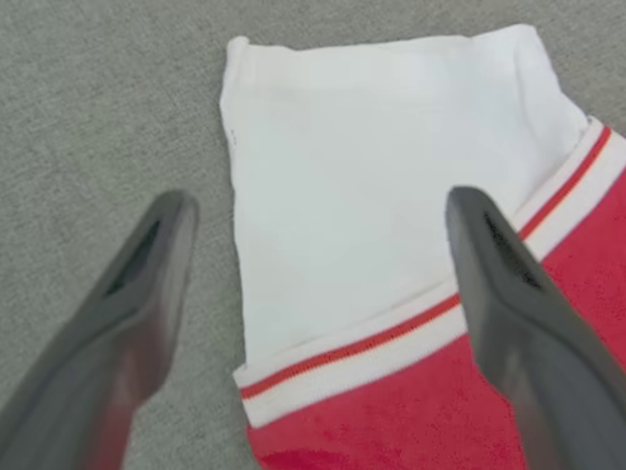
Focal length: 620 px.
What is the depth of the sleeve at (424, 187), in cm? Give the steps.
Actual span ≈ 11.0 cm
Edges: (233, 207), (552, 175)
Span in the image = sqrt((552 - 233)^2 + (207 - 175)^2) = 321 px
Depth = focal length * actual span / span in the image = 620 * 11.0 / 321 = 21.2 cm
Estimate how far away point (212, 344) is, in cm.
18.7
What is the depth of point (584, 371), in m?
0.07
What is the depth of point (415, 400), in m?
0.18
